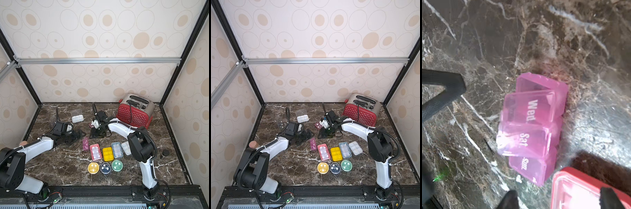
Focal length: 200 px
* **depth to the spot at pixel <479, 52>:** 0.218 m
* **point-to-point distance the spot at pixel <492, 112>–the spot at pixel <471, 78>:** 0.046 m
* **straight-line distance the spot at pixel <548, 158> to the spot at pixel <616, 123>:** 0.062 m
